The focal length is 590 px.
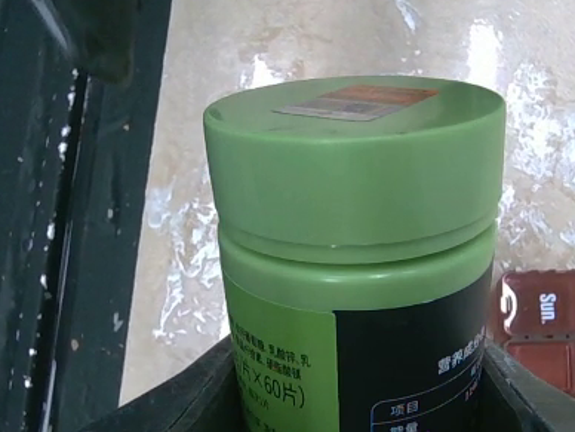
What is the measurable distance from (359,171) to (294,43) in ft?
0.785

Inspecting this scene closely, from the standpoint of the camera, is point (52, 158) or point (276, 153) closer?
point (276, 153)

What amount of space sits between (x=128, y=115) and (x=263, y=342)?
245mm

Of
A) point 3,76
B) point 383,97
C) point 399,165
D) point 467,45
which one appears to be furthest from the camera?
point 3,76

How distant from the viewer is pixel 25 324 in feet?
0.940

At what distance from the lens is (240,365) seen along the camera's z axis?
0.106 meters

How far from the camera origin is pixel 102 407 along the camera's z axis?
0.953ft

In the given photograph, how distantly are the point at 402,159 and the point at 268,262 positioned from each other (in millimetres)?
26

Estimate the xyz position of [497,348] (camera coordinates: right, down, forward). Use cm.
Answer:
(4.5, 2.8, 11.9)

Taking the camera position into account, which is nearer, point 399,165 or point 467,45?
point 399,165

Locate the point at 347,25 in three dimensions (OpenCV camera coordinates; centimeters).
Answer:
(3.1, -9.5, 30.1)

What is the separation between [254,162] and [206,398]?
0.042 m

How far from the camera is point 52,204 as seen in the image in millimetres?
298

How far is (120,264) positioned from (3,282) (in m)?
0.052

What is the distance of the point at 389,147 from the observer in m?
0.076

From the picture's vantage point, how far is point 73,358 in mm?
300

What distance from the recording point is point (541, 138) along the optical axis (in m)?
0.274

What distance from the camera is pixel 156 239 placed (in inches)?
11.43

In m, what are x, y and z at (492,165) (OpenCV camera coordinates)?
(0.031, -0.008, 0.087)

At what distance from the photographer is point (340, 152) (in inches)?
3.00

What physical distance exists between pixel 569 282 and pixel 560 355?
32 mm

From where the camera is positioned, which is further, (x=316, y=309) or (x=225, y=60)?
(x=225, y=60)

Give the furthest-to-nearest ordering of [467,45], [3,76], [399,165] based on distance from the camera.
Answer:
1. [3,76]
2. [467,45]
3. [399,165]
